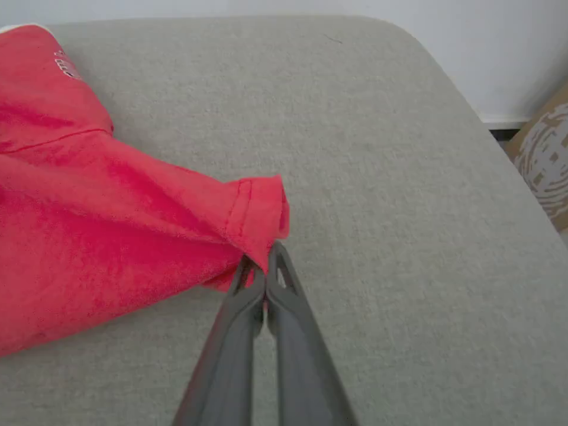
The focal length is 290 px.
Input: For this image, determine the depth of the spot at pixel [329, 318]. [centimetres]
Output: 15.5 cm
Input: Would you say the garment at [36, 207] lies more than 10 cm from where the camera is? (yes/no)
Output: Yes
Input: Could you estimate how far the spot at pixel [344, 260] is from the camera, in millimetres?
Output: 172 mm
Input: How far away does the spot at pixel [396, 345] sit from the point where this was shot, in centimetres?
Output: 15.3 cm
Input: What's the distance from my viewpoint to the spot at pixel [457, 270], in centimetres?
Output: 17.9 cm
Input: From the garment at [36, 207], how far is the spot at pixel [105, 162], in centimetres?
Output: 4.6 cm
